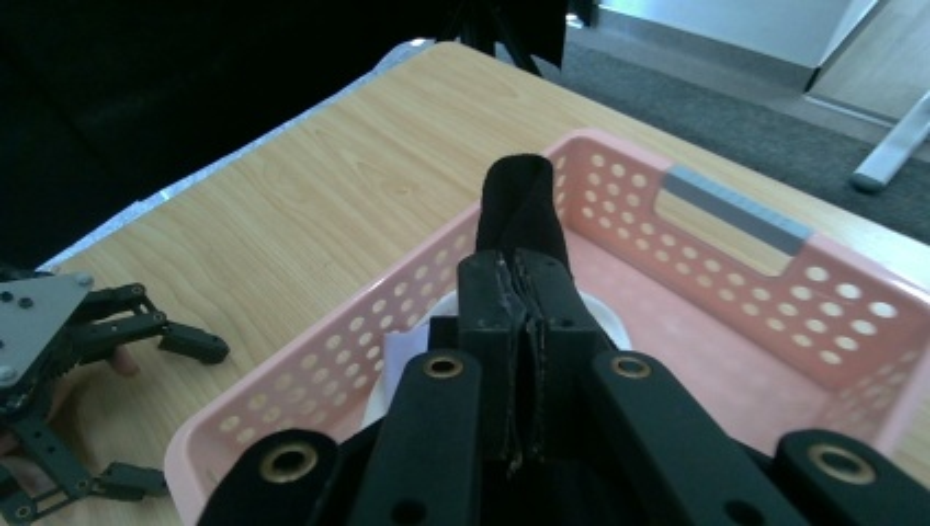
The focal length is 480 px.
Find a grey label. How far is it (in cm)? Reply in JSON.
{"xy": [738, 209], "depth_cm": 25.5}
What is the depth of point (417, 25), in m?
1.492
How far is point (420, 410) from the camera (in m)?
0.061
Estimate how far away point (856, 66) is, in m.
1.429
